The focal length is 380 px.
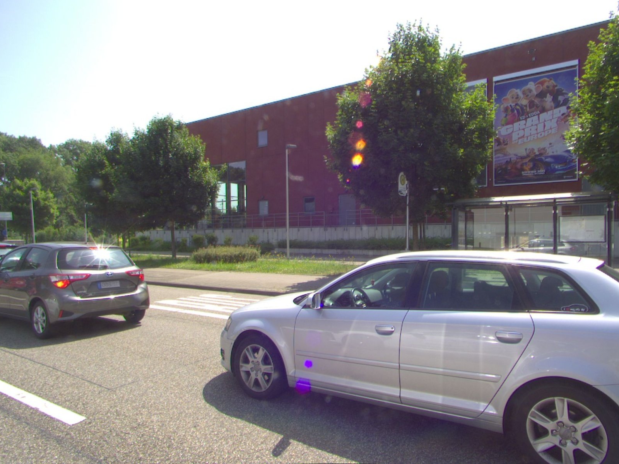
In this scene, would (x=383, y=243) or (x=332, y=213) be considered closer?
(x=383, y=243)

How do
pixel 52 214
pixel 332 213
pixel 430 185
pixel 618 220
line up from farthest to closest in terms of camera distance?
pixel 52 214 > pixel 332 213 > pixel 618 220 > pixel 430 185

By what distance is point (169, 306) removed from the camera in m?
9.39

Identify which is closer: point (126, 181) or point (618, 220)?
point (618, 220)

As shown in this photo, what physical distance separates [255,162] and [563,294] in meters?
32.5

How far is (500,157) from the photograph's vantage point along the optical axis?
73.6 ft

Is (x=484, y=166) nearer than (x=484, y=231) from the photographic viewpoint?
Yes

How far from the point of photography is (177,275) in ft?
51.7

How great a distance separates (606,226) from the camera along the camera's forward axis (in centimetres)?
1076

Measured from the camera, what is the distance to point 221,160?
119 ft

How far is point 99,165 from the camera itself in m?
24.9

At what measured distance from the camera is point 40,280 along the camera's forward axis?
251 inches

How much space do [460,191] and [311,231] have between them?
55.0ft

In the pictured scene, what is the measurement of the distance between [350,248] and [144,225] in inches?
495

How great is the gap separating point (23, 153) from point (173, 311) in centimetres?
9558

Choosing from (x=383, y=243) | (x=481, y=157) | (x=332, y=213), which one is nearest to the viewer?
(x=481, y=157)

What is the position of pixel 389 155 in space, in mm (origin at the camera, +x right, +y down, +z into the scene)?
(2580, -2349, 12053)

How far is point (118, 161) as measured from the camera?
85.3ft

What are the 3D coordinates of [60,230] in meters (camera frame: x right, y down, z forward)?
(-45.35, -0.22, 72.18)

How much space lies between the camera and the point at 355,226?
86.0 feet

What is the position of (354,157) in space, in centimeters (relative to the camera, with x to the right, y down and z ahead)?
(157, -243, 1296)

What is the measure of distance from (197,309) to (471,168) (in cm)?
925

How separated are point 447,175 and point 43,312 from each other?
10595 mm
